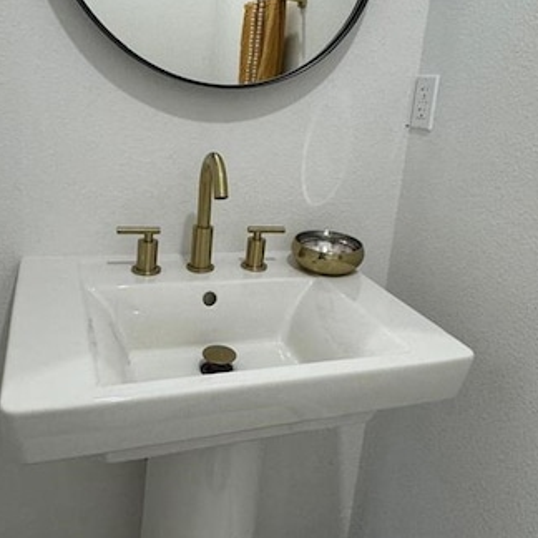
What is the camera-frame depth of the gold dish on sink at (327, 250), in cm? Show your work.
Edge pixels: (290, 247), (364, 258)
Actual size parallel to the image plane ≈ 13.3 cm
Size in the image = √((364 - 290)² + (258 - 247)²) = 75 px
Focal length ≈ 600 px
Depth = focal length · actual size / size in the image = 600 · 13.3 / 75 = 106.4 cm
